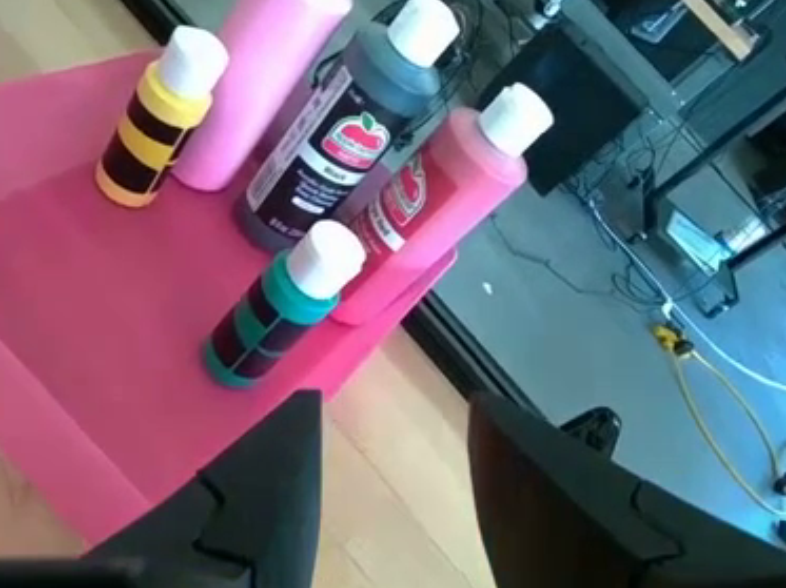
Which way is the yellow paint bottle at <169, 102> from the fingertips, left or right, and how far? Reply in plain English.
Approximately 9.0 cm left.

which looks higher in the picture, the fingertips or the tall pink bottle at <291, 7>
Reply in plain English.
In the picture, the tall pink bottle at <291, 7> appears higher than the fingertips.

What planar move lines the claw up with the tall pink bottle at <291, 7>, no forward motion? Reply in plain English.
3.3 cm left and 7.3 cm up in the gripper's own frame.

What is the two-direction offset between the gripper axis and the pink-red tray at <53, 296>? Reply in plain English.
The sideways and vertical offset from the gripper's axis to the pink-red tray at <53, 296> is 14.2 cm left and 5.1 cm down.

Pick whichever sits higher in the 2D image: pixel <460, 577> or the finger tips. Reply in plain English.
In the 2D image, the finger tips appear higher than pixel <460, 577>.

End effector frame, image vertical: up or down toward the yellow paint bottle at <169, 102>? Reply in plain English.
Up.

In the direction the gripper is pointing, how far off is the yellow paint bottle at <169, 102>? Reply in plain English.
I'd say 23.5 cm.

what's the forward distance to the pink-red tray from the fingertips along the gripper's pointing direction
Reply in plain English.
Looks like 19.8 cm.

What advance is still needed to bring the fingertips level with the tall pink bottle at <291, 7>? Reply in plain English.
I'd say 25.0 cm.

